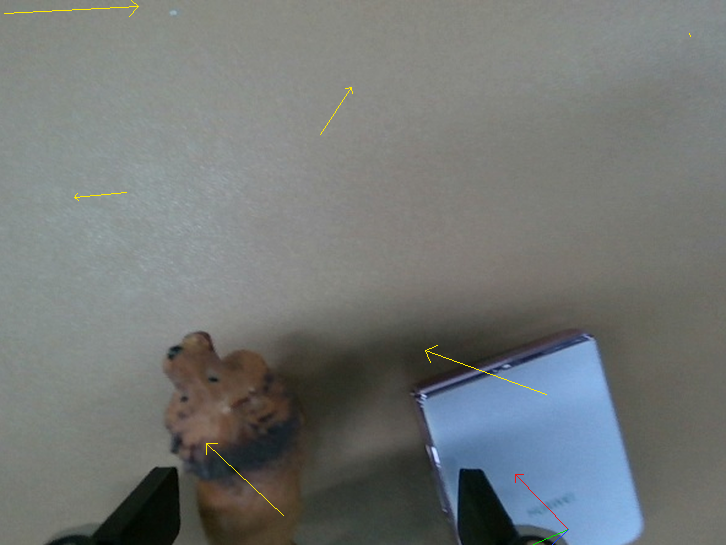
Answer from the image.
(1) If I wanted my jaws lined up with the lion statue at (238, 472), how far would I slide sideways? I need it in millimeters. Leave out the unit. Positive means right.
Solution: -19
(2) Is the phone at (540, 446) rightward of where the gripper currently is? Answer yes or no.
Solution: Yes
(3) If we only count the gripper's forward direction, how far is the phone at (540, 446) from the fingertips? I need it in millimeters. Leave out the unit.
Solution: 16
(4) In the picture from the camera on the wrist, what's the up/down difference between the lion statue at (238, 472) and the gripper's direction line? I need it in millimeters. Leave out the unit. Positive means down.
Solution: -20
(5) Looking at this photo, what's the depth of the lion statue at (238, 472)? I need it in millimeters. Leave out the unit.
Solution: 126
